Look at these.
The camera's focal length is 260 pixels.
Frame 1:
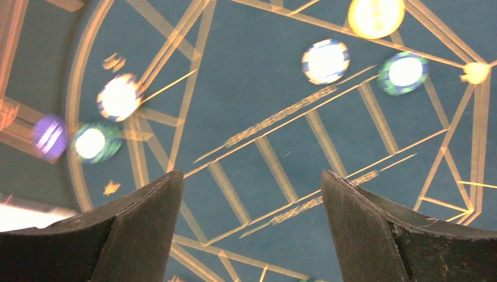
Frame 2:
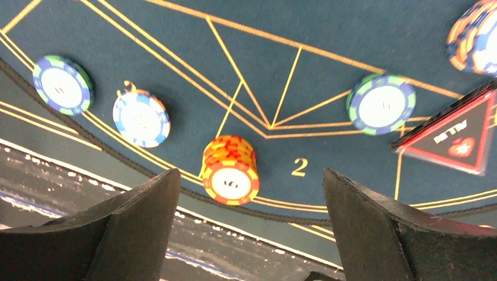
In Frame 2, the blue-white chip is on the left.
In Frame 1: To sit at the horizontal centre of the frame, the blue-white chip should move left.
